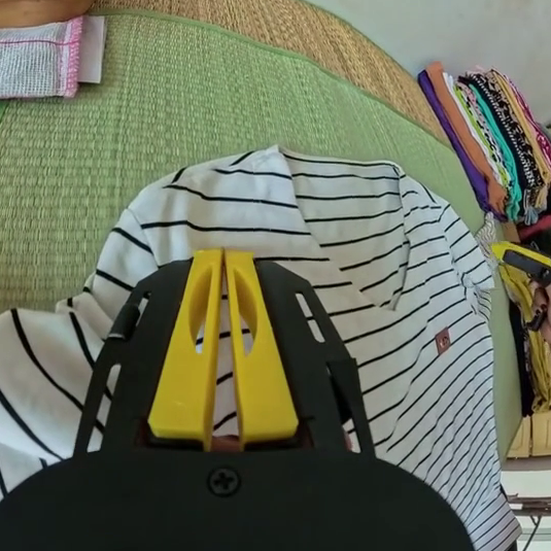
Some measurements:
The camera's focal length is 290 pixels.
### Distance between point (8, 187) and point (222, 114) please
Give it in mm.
277

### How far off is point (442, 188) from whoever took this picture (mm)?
760

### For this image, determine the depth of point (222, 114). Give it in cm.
34.7

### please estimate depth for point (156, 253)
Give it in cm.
22.9

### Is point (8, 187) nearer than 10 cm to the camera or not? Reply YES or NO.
NO

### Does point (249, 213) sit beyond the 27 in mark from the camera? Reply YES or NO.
NO

